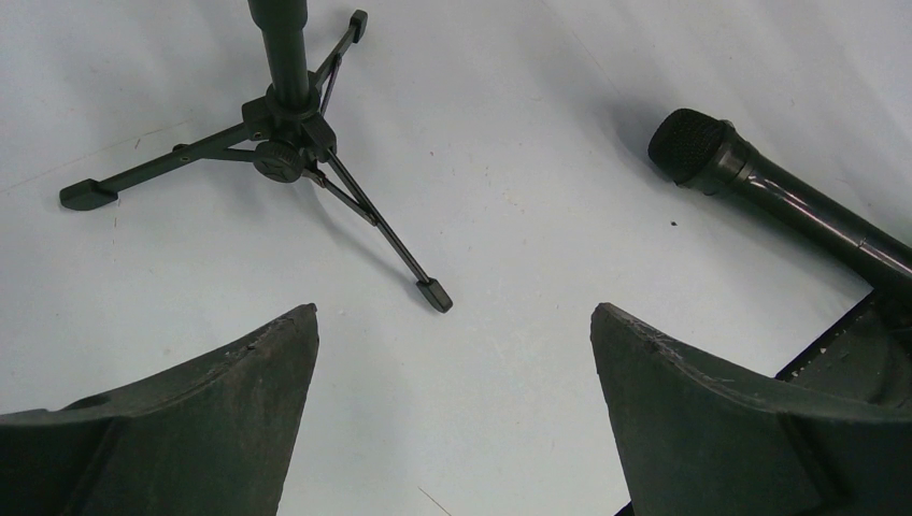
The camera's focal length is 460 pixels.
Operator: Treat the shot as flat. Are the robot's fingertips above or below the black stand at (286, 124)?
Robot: Below.
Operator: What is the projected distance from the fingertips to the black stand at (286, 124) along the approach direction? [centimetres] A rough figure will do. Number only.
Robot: 9
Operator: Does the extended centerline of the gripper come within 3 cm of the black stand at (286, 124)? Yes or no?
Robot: No.
